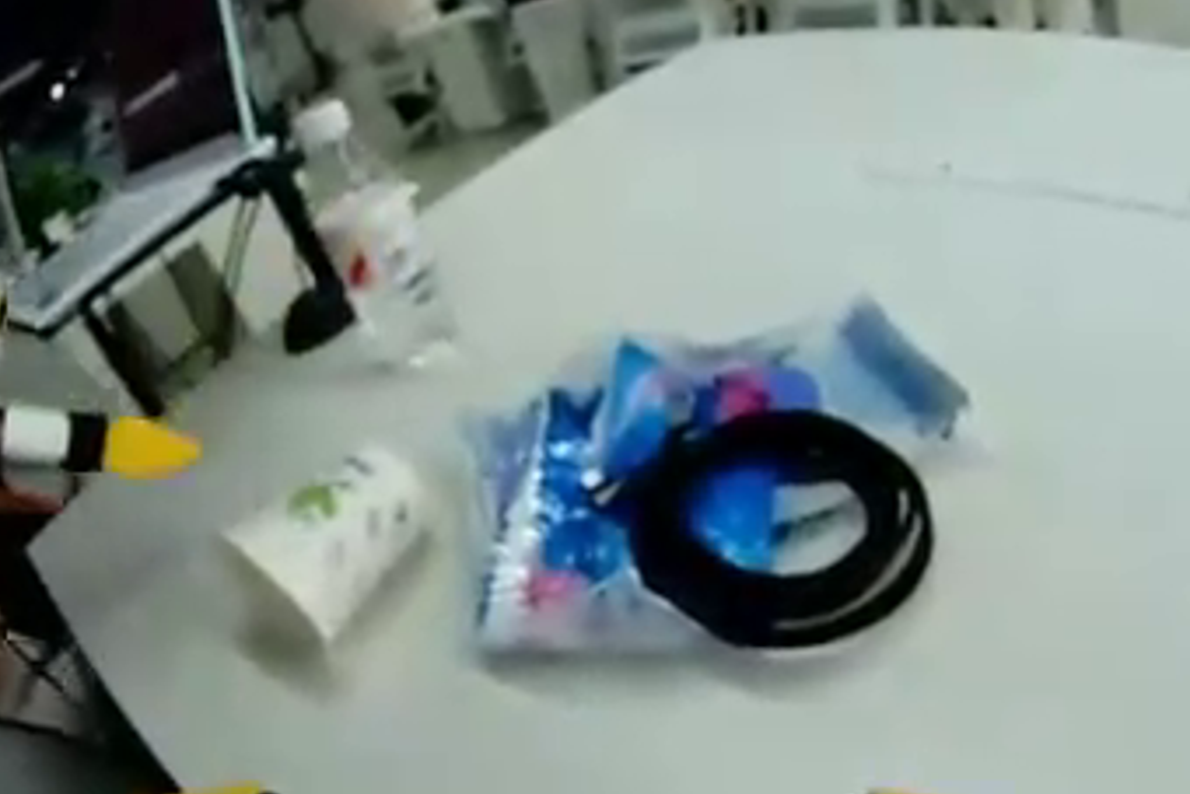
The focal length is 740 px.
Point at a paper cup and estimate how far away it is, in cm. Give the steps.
Location: (313, 554)
Endpoints: (304, 488), (369, 596)
Size in pixels = sqrt((369 - 304)**2 + (596 - 488)**2) = 126 px
Actual size ~ 5.2 cm
Distance = focal length * actual size / size in pixels = 740 * 5.2 / 126 = 30.5 cm
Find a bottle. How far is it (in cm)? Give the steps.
Location: (365, 204)
Endpoints: (326, 244), (417, 218)
Size in pixels = sqrt((417 - 326)**2 + (244 - 218)**2) = 95 px
Actual size ~ 5.7 cm
Distance = focal length * actual size / size in pixels = 740 * 5.7 / 95 = 44.4 cm
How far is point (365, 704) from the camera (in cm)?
27.6
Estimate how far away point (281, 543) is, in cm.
28.0
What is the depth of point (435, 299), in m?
0.458
